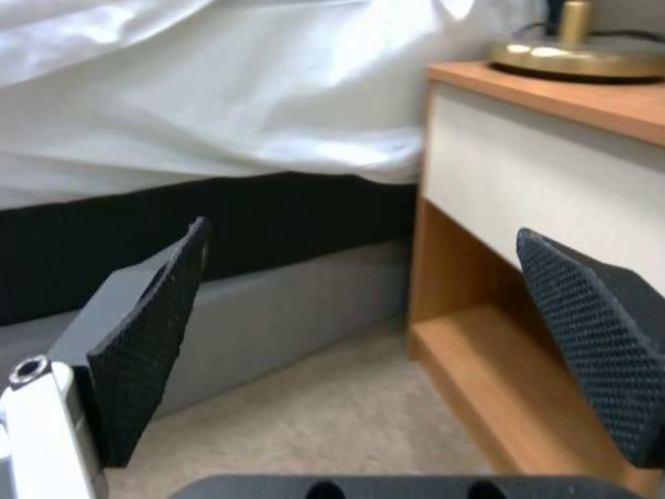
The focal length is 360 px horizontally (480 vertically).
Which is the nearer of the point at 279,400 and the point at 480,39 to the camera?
the point at 480,39

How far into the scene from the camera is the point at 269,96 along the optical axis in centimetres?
44.2

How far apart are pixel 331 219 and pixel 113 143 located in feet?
0.93

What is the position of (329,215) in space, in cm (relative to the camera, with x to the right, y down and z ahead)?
(-0.3, -3.7, 53.5)

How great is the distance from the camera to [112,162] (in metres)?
0.45

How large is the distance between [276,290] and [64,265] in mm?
307

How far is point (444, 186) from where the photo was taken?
48.7cm

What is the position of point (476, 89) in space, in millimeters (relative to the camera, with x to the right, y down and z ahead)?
(162, -135, 404)

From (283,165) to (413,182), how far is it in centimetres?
18.3

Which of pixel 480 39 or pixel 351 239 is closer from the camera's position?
pixel 480 39

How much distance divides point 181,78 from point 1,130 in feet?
0.67

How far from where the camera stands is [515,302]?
688mm

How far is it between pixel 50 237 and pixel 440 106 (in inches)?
21.59

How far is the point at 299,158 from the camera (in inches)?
18.91

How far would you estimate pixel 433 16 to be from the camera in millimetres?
444

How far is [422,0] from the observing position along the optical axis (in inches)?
17.19

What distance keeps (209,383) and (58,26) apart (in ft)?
1.35

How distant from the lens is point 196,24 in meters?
0.38

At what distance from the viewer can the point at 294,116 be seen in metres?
0.46

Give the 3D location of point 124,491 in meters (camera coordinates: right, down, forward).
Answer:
(-0.295, 0.259, 0.522)

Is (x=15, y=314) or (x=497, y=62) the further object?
(x=15, y=314)
